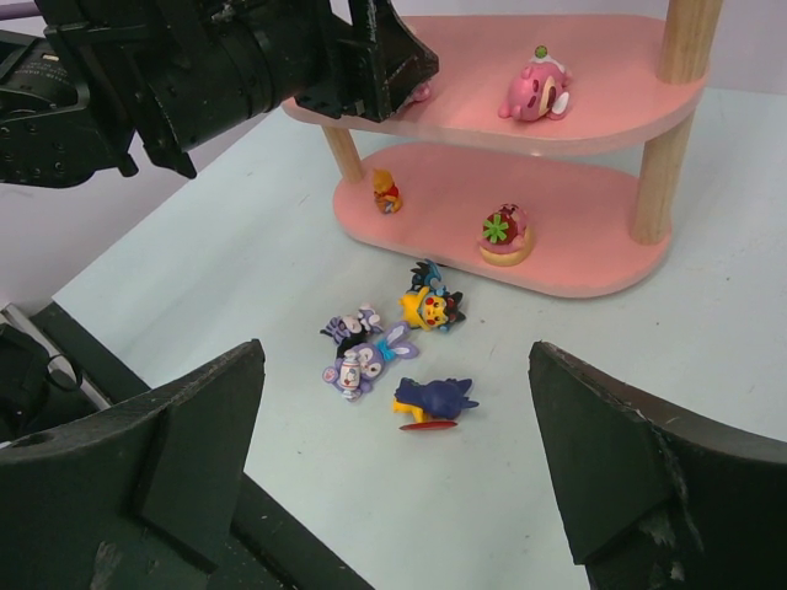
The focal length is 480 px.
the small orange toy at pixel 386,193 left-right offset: Left 0.013m.
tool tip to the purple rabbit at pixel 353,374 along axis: 0.142m.
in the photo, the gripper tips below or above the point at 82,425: Above.
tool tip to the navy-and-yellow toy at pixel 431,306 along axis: 0.203m.
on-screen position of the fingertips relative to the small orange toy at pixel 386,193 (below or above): Below.
